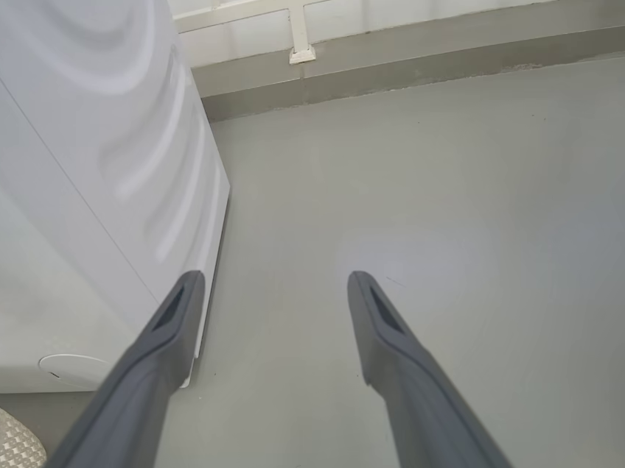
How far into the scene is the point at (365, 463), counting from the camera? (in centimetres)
38.1cm, roughly.
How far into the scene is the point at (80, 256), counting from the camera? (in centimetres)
26.5cm, roughly.
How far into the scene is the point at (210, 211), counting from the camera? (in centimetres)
58.6cm, roughly.
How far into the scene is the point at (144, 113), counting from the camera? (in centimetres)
38.6cm, roughly.
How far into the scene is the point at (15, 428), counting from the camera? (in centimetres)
36.4cm, roughly.
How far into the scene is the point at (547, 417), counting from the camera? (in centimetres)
39.3cm, roughly.
